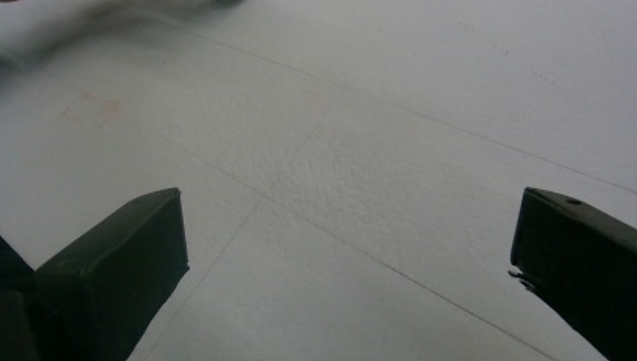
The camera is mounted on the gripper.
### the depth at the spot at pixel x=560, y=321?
It's about 14.8 centimeters away.

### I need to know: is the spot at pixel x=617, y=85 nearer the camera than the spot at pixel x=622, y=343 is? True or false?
False

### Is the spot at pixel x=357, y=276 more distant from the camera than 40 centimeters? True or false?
False

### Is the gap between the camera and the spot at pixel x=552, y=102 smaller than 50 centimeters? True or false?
True

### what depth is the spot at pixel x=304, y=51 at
About 25.1 centimeters from the camera.

